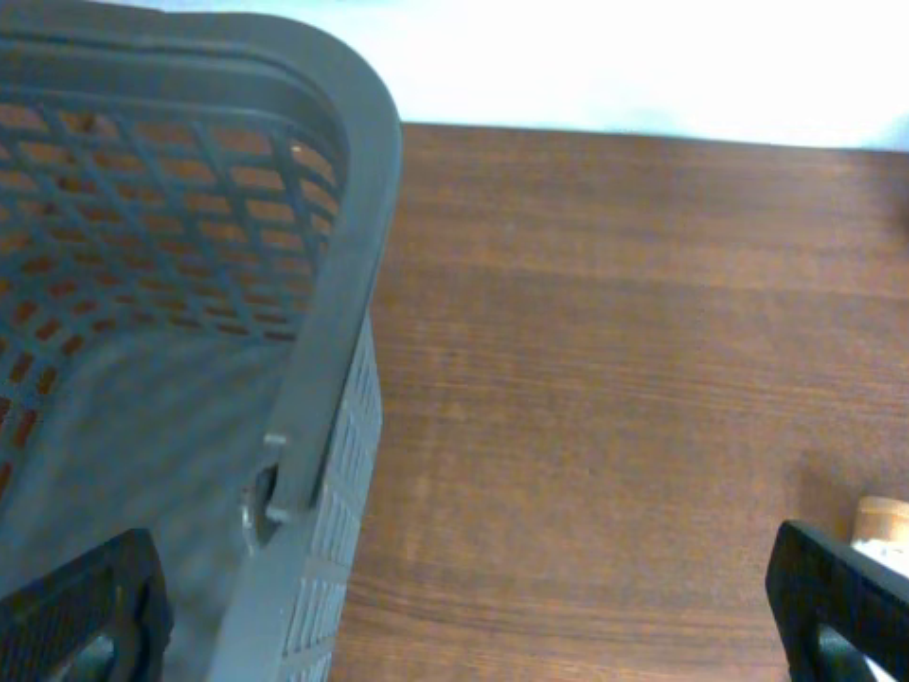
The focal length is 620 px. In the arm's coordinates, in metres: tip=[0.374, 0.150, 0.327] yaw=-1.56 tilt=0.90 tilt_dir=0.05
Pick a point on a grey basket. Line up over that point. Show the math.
Grey basket: pixel (99, 199)
Where the gripper would land: (491, 615)
Error right in the picture ≈ -0.205 m
Error up in the picture ≈ 0.195 m
Picture right, in the arm's axes = (cos(yaw), sin(yaw)) = (cos(-1.56), sin(-1.56)) = (0.011, -1.000)
Picture up, in the arm's axes = (-sin(yaw), cos(yaw)) = (1.000, 0.011)
Move = error right × picture right + error up × picture up = -0.205 × (0.011, -1.000) + 0.195 × (1.000, 0.011) = (0.193, 0.207) m
New position = tip + move = (0.374, 0.150) + (0.193, 0.207) = (0.567, 0.357) m
Length of the move = √(0.193² + 0.207²) = 0.283 m
Lined up before moving (within 0.02 m)? 0.283 ≥ 0.02, so no
